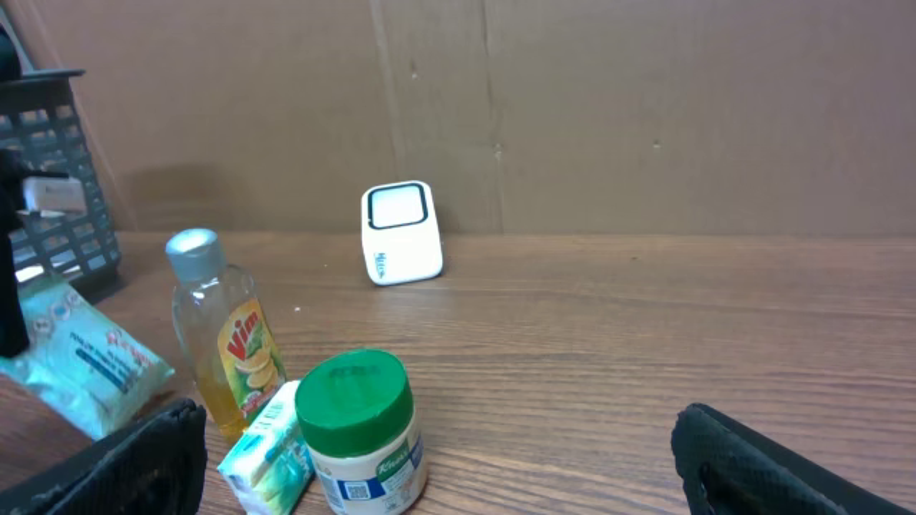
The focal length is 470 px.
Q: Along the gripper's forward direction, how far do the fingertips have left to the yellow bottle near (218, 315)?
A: 7.3in more.
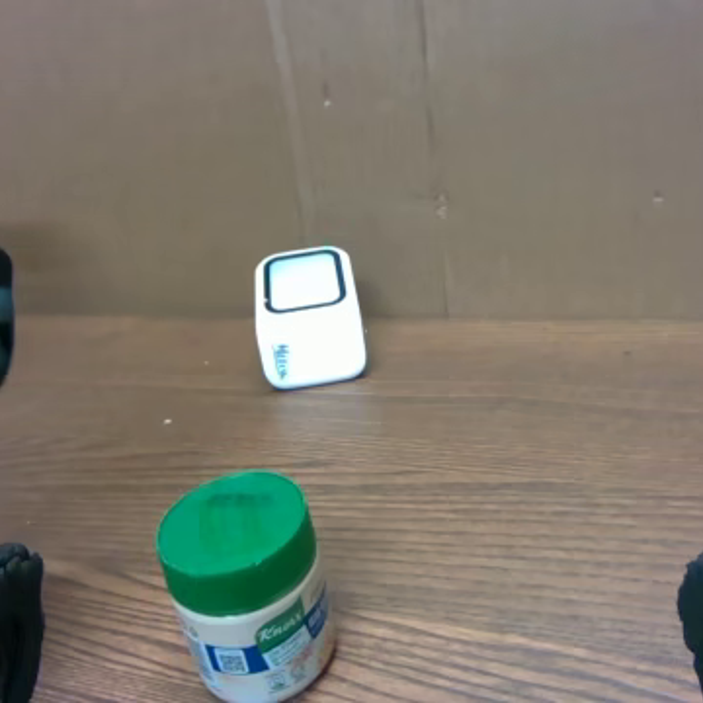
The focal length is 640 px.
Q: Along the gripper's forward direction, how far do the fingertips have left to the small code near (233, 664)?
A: 4.3in more.
